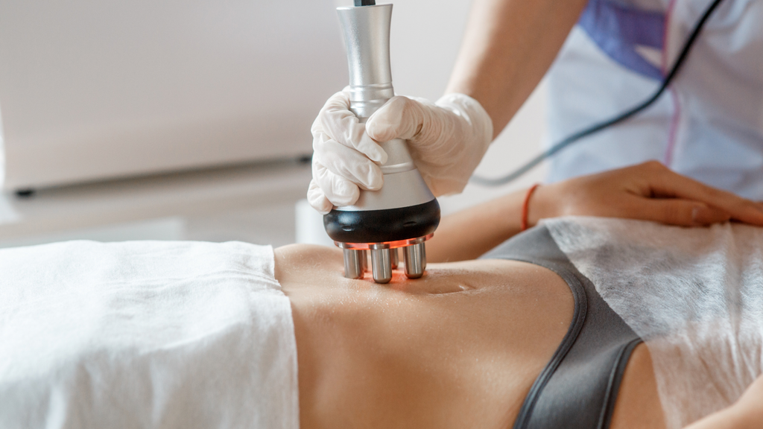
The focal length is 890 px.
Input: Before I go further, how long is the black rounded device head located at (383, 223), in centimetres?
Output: I make the black rounded device head located at (383, 223) about 6.9 cm.
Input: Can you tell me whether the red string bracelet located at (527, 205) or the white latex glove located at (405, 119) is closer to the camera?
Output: It looks like the white latex glove is nearer.
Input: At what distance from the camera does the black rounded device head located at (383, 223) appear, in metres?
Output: I'd estimate 0.545 m.
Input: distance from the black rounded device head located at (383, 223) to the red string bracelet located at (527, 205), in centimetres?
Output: Around 26.6 cm.
